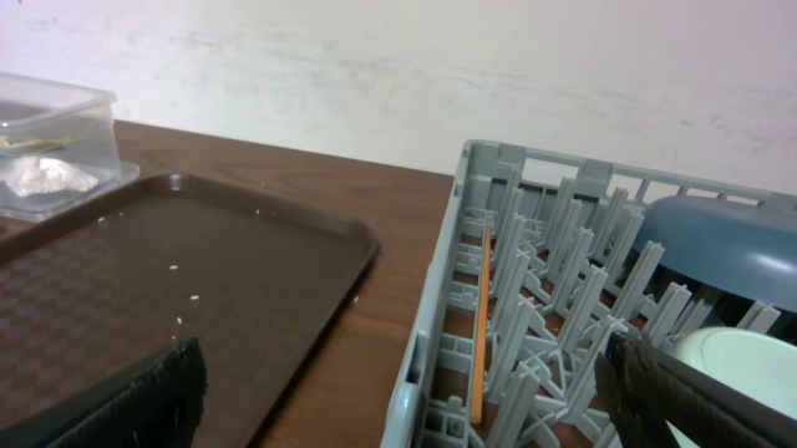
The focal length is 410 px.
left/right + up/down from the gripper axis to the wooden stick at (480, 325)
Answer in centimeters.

right by 7, down by 13

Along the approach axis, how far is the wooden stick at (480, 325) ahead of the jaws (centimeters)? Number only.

18

